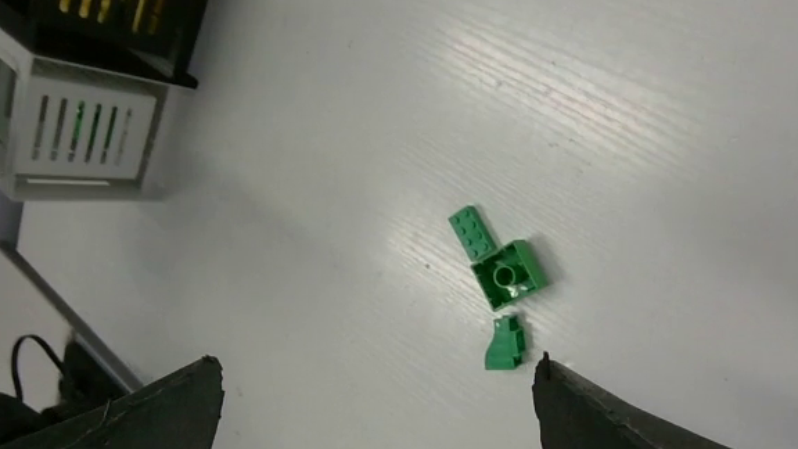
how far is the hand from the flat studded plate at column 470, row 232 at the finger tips around 20.7 cm
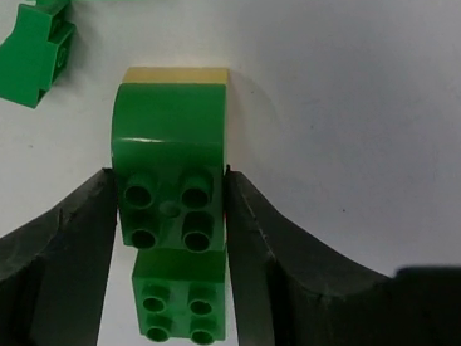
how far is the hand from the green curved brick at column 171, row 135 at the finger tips around 2.0 cm
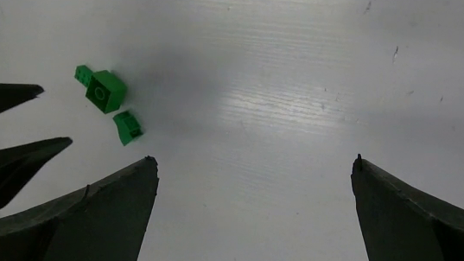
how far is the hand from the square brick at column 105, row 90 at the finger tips around 25.8 cm
